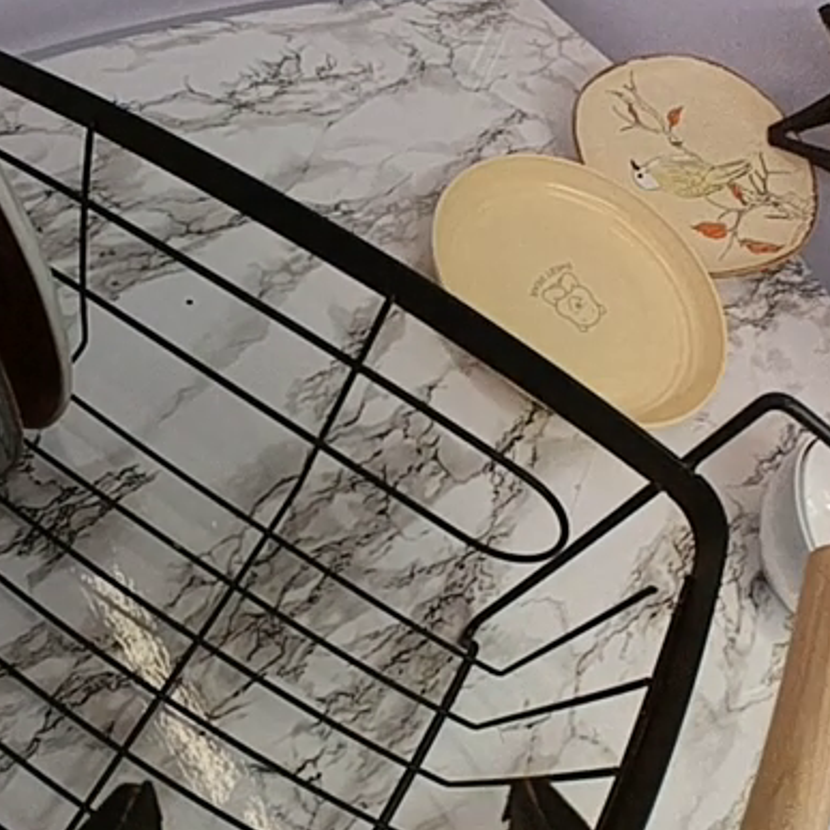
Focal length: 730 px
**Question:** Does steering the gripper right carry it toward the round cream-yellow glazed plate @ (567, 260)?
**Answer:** Yes.

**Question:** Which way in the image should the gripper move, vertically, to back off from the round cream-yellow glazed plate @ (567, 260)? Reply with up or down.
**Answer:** Down.

